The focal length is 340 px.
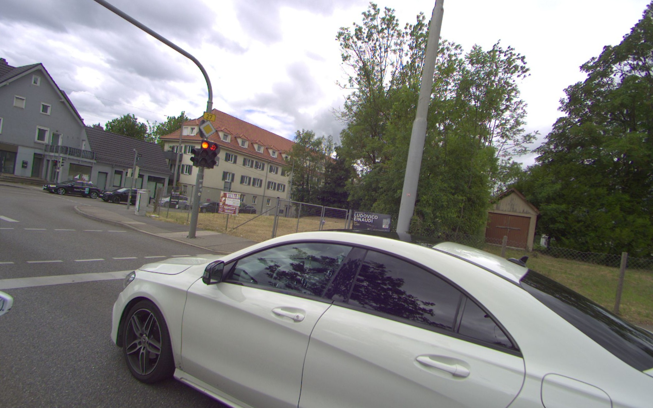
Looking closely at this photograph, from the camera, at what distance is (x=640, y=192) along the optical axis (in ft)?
65.3

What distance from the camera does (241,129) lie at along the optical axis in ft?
190

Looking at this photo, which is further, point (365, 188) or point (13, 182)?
point (13, 182)

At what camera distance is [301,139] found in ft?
145

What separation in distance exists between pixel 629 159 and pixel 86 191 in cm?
4146

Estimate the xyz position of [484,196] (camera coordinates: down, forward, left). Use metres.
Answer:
(-0.64, 13.55, -6.33)

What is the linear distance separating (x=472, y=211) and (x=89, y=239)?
42.4 feet

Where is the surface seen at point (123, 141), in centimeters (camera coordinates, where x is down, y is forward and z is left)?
(-852, 4145, 2521)

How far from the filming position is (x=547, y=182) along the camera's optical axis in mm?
20493

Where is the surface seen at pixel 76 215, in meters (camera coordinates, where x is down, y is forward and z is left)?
(0.09, 14.57, 10.91)

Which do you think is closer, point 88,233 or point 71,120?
point 88,233

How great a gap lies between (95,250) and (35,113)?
1523 inches

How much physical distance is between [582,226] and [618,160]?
5.35 meters

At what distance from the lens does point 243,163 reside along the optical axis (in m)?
55.1

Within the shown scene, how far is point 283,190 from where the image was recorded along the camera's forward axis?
213ft

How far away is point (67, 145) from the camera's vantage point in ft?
124

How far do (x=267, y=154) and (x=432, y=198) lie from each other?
53.3 metres

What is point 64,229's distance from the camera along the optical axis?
9969 mm

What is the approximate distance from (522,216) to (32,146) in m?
45.9

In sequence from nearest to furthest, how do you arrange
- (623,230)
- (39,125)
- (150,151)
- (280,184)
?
(623,230)
(39,125)
(150,151)
(280,184)

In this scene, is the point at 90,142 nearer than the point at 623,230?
No

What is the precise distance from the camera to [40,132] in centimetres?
3562

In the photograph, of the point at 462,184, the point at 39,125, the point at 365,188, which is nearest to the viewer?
the point at 462,184
